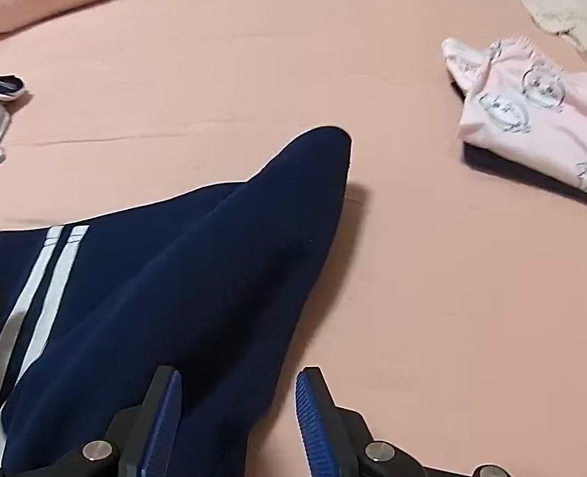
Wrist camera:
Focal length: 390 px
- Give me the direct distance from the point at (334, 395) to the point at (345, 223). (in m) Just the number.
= 0.107
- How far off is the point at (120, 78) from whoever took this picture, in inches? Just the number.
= 16.1
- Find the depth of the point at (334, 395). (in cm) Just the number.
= 17.7
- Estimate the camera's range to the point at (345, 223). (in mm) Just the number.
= 241
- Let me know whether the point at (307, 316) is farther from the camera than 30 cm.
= no
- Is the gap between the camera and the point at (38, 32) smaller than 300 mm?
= no
